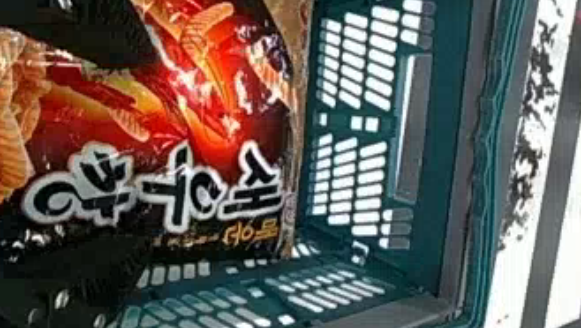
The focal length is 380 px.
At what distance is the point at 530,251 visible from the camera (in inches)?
87.95

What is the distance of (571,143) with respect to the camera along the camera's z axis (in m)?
2.313

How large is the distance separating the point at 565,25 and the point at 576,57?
0.231 metres

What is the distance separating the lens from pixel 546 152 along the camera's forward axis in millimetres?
2161

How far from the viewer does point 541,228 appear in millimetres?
2266

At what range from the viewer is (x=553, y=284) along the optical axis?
2473 millimetres

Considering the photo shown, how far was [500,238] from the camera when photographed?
79.46 inches

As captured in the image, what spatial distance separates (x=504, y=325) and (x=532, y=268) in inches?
14.81

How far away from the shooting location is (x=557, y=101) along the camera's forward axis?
2141 mm

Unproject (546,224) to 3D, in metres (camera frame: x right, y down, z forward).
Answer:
(1.526, 0.363, 2.297)

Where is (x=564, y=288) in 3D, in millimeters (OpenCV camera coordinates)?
(1820, 828, 2575)

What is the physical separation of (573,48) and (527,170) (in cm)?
77.1

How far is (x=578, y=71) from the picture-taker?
2.229 m
